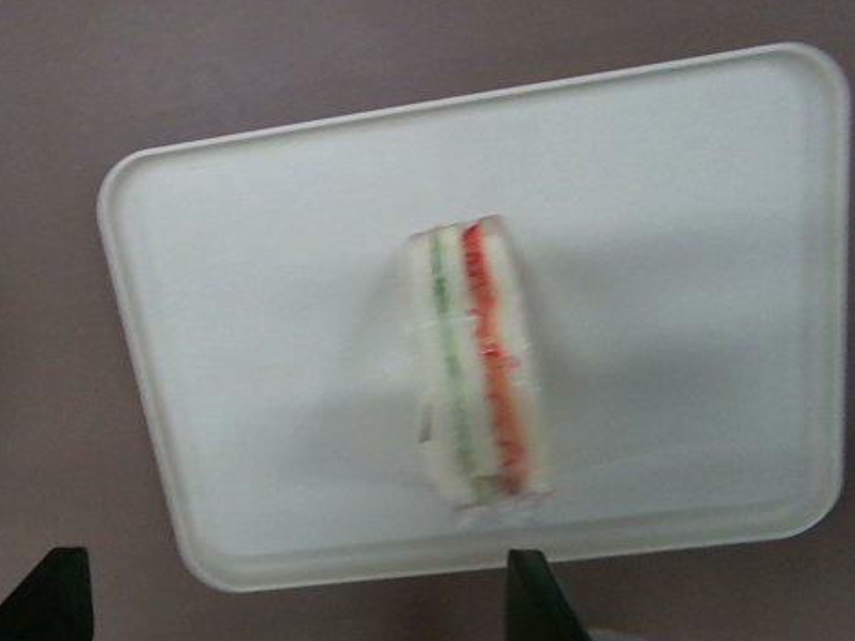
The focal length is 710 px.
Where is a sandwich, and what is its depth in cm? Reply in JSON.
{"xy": [480, 363], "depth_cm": 32.9}
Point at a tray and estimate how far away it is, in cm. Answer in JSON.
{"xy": [259, 303], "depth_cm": 39.2}
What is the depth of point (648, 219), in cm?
36.5
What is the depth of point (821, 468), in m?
0.393
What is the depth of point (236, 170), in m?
0.374
